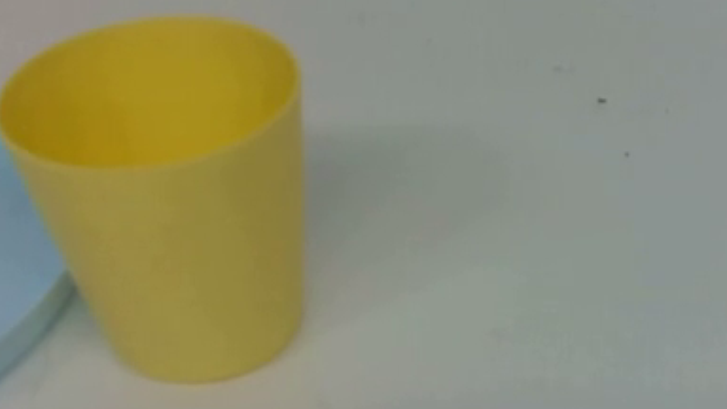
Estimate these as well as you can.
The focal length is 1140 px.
> Camera-to-cup range?
A. 0.126 m
B. 0.270 m
B
> To grasp the cup, what opening width is needed?
A. 0.039 m
B. 0.065 m
B
> How long is the cup please?
A. 0.048 m
B. 0.102 m
B
